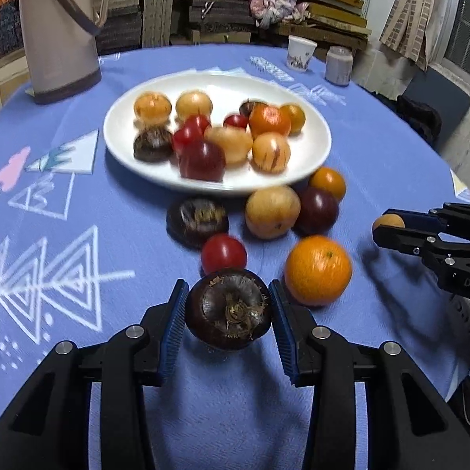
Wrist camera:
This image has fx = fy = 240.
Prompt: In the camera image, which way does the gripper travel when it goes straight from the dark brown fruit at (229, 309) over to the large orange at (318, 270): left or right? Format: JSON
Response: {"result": "right"}

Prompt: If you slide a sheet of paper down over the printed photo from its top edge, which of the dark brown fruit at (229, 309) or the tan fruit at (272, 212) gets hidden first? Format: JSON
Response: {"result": "the tan fruit"}

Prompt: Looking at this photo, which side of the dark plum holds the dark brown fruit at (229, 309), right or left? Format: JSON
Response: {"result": "left"}

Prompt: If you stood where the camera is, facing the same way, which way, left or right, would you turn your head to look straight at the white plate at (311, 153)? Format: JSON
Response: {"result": "right"}

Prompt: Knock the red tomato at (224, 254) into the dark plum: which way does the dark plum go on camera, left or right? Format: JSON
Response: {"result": "right"}

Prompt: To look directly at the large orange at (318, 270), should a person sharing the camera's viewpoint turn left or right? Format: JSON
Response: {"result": "right"}

